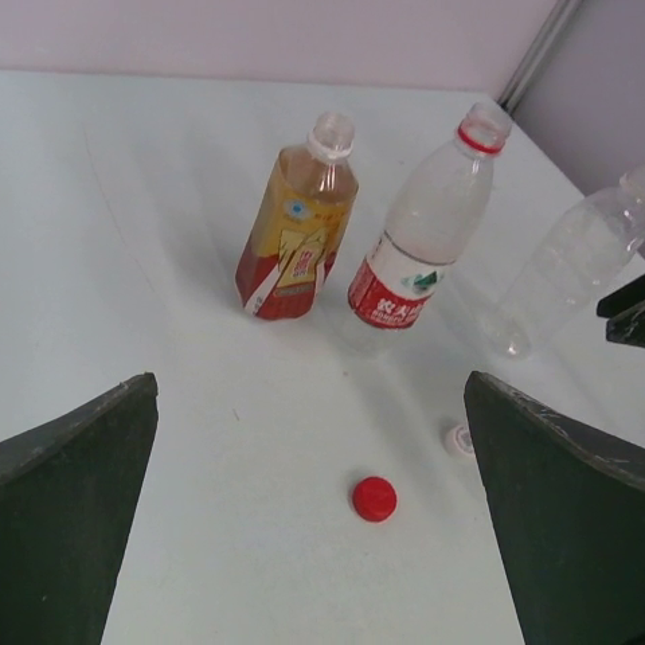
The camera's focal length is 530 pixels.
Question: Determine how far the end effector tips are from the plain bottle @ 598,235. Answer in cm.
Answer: Approximately 37.1 cm.

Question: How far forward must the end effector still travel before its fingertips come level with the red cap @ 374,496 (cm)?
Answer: Approximately 6.5 cm.

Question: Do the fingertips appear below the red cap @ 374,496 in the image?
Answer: No.

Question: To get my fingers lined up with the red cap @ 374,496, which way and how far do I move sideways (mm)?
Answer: 43 mm to the right.

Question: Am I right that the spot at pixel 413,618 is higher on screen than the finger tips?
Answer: No.

